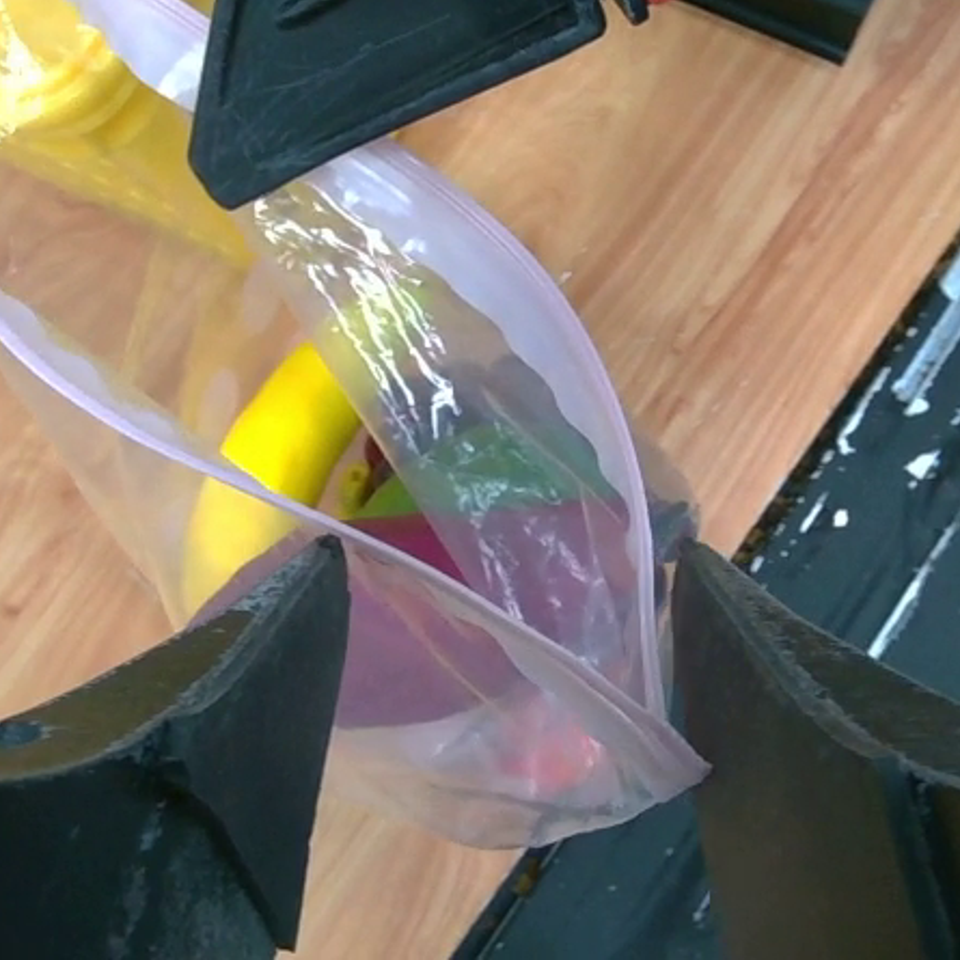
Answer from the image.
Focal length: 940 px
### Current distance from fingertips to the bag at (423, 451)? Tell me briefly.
Around 0.041 m, I'd say.

